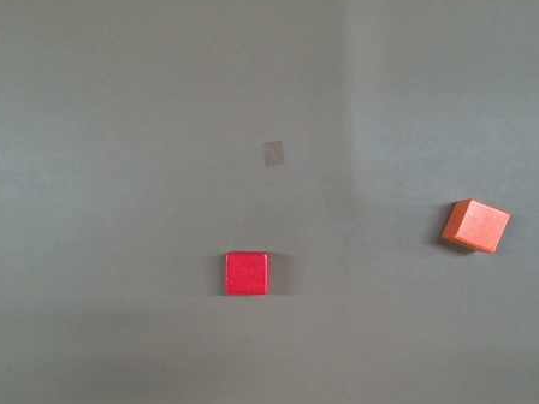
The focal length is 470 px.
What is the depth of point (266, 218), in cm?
59.0
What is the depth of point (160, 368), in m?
0.612
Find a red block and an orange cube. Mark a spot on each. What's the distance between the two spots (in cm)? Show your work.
Red block: pixel (246, 267), depth: about 55.1 cm
Orange cube: pixel (475, 226), depth: about 53.4 cm
Offset across the image: about 26.9 cm
Depth offset = 55.1 - 53.4 = 1.7 cm
Distance = sqrt(offset across the image^2 + depth offset^2) = sqrt(26.9^2 + 1.7^2) = 27.0 cm
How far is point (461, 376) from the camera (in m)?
0.593
